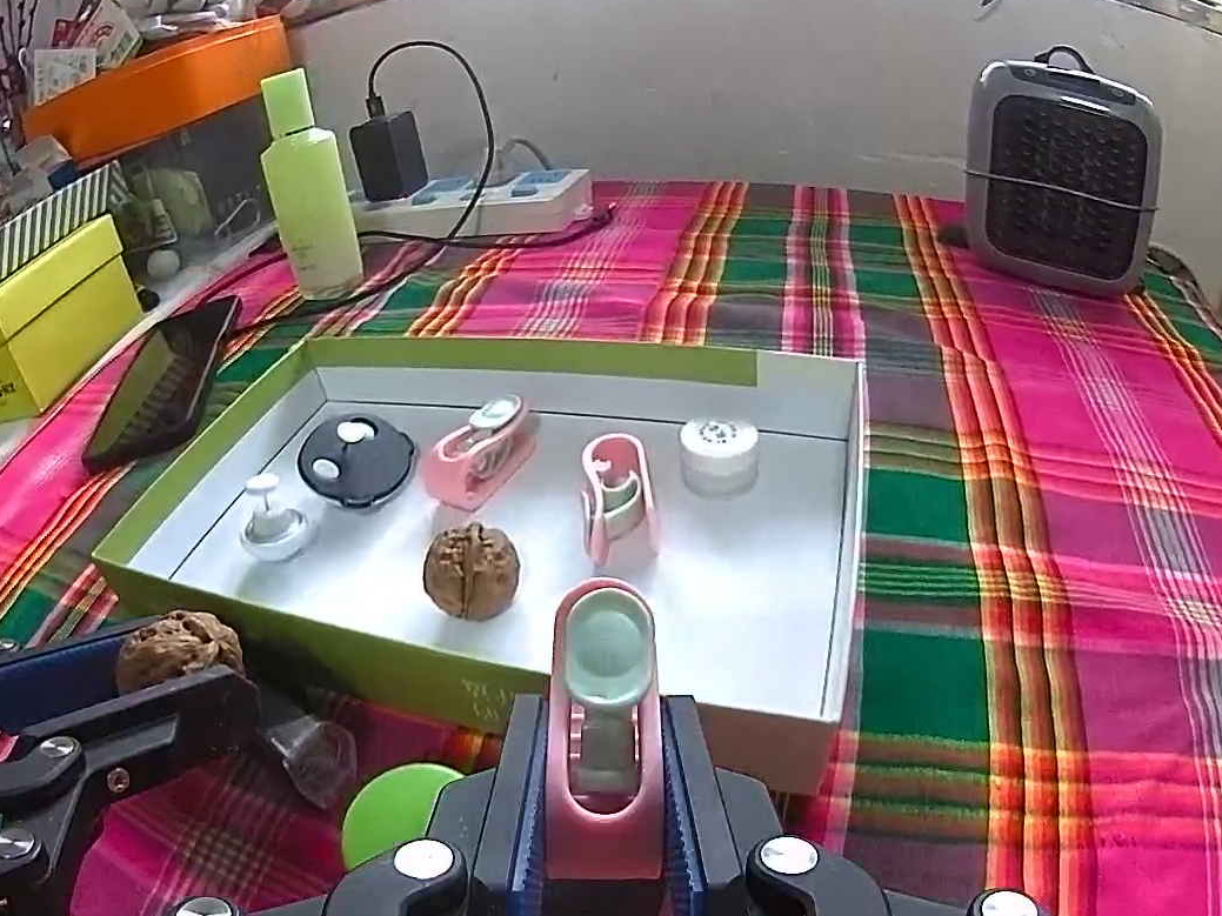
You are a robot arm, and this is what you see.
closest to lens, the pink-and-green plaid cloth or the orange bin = pink-and-green plaid cloth
